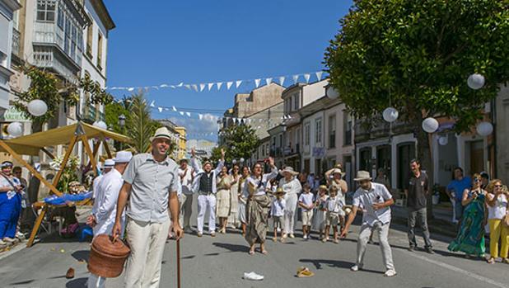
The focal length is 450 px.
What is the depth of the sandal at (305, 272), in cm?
688.3
